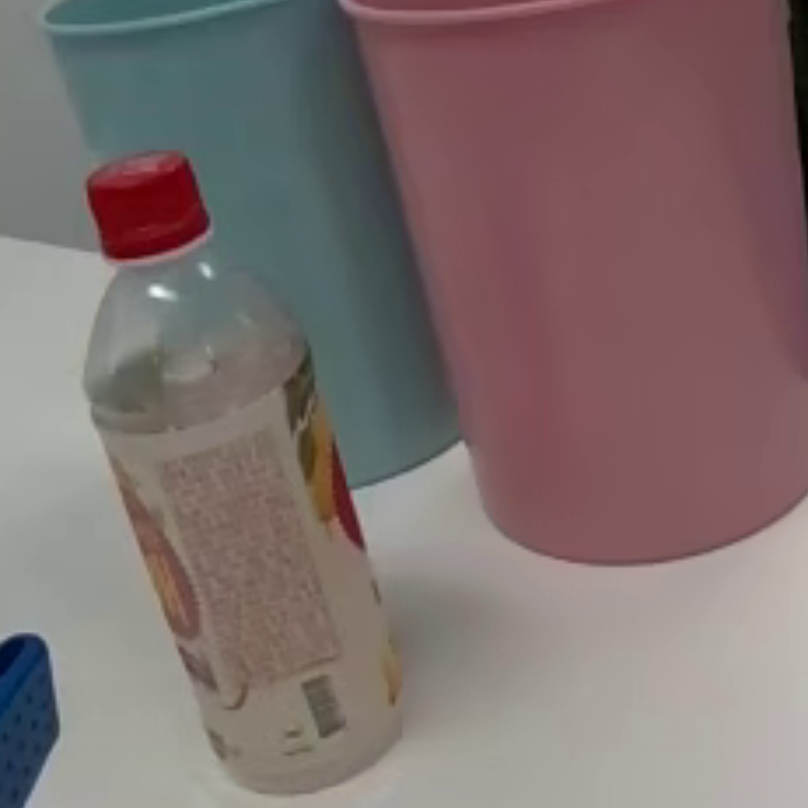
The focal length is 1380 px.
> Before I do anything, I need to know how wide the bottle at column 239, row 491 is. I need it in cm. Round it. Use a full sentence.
In reality, the bottle at column 239, row 491 is 7 centimetres wide.
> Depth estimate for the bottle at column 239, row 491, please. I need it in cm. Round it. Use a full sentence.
From the lens, the bottle at column 239, row 491 is about 40 centimetres away.
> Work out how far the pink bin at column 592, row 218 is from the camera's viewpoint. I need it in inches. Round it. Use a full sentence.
The camera sees the pink bin at column 592, row 218 at a depth of 18 inches.
